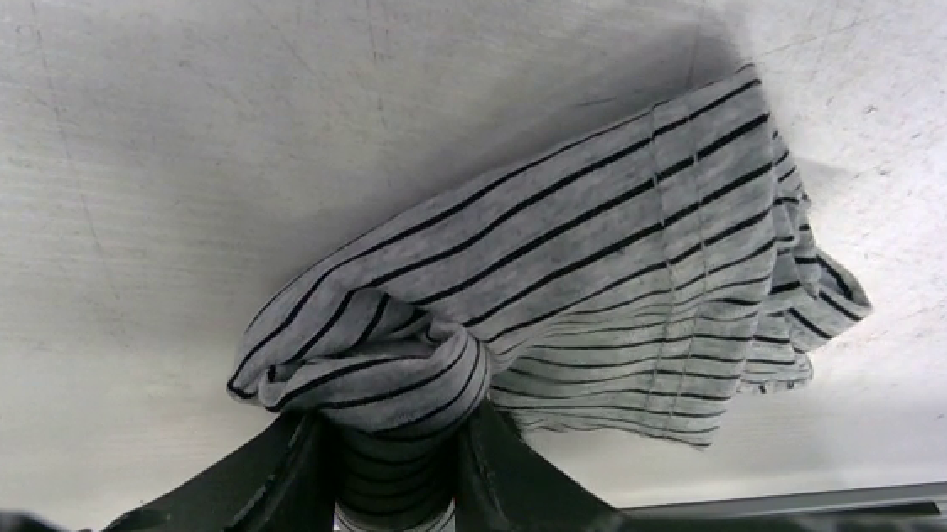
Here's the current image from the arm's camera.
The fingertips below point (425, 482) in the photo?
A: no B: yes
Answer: A
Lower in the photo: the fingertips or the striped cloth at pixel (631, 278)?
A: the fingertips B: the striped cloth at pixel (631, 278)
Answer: A
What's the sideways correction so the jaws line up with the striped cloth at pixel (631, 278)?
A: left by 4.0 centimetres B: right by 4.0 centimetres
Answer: B
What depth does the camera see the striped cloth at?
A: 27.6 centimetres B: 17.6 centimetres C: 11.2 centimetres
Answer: C
